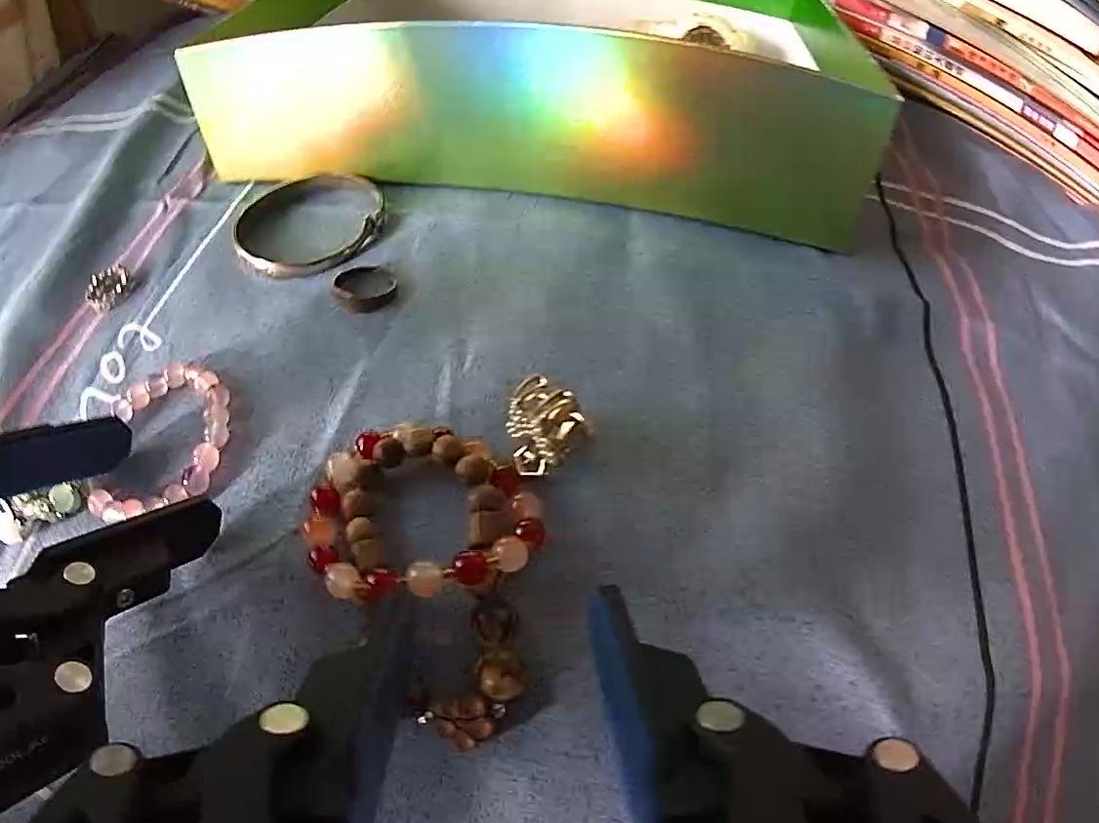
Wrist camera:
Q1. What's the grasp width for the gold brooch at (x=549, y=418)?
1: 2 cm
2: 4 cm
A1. 1

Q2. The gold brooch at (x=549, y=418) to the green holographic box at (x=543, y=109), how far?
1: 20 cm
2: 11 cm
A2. 2

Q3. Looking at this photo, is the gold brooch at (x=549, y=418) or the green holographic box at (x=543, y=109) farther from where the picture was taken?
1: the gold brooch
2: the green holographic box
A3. 2

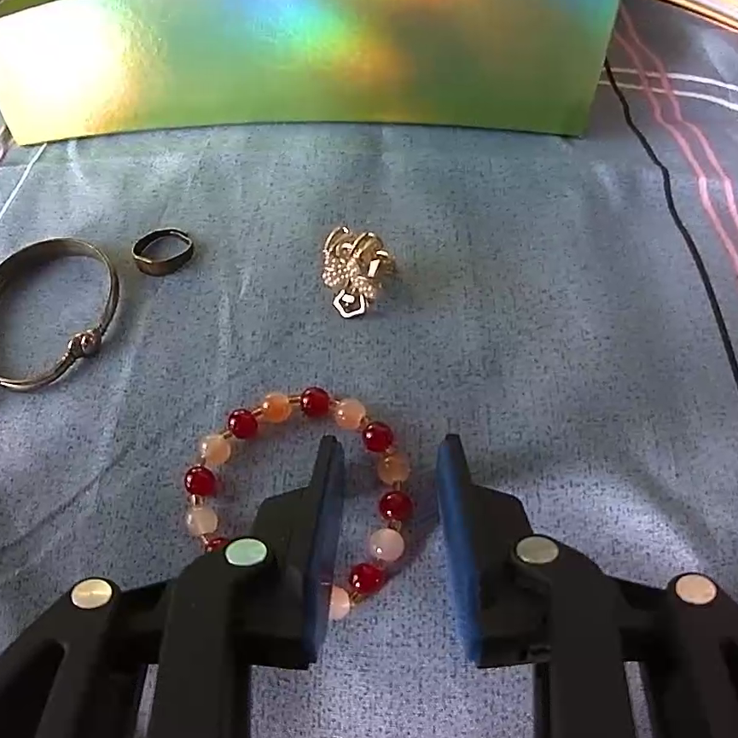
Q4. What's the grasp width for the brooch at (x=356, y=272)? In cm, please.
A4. 2 cm

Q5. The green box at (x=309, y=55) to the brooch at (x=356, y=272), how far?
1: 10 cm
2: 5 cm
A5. 1

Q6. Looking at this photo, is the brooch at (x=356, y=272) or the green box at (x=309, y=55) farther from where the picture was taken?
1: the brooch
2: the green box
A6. 2

